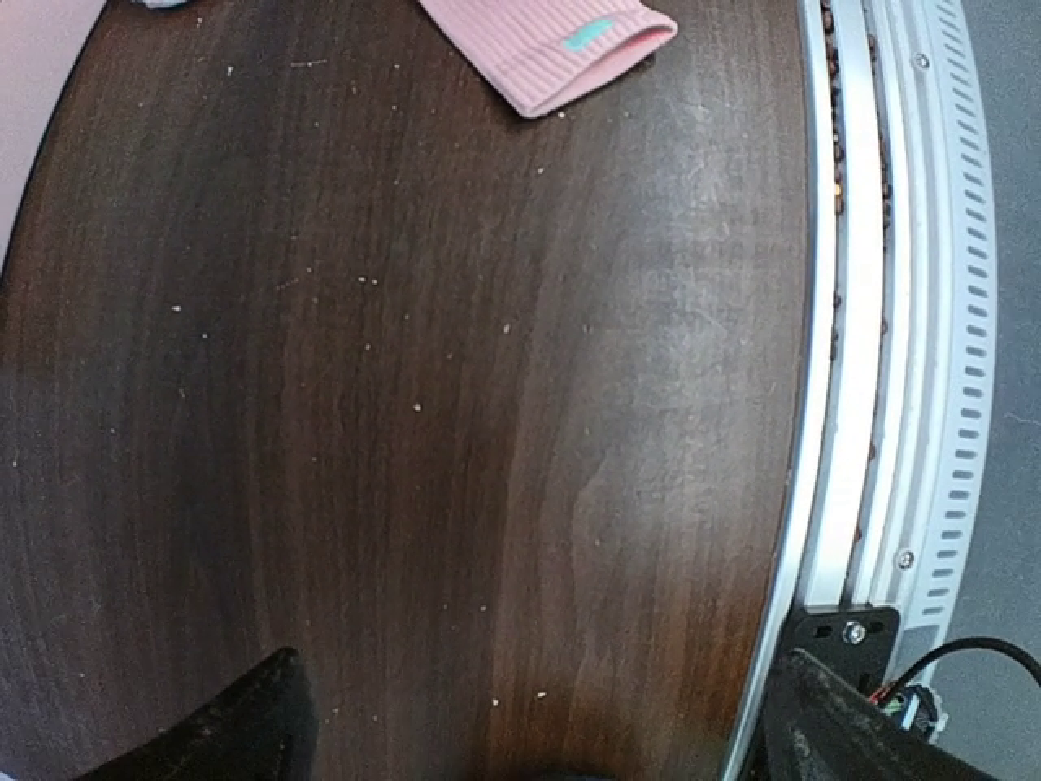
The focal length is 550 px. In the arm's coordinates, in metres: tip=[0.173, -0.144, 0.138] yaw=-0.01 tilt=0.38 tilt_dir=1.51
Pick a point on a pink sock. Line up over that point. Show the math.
Pink sock: at (544, 52)
Spot straight below the gripper: (534, 520)
Error right in the picture ~ 0.003 m
Error up in the picture ~ 0.200 m
Picture right, in the arm's axes = (cos(yaw), sin(yaw)) = (cos(-0.01), sin(-0.01)) = (1.000, -0.010)
Picture up, in the arm's axes = (-sin(yaw), cos(yaw)) = (0.010, 1.000)
Move = error right * picture right + error up * picture up = 0.003 * (1.000, -0.010) + 0.200 * (0.010, 1.000) = (0.005, 0.200) m
New position = tip + move = (0.173, -0.144) + (0.005, 0.200) = (0.178, 0.056) m
Length of the move = sqrt(0.005**2 + 0.200**2) = 0.200 m
Lined up before the move (within 0.02 m)? 0.200 >= 0.02, so no
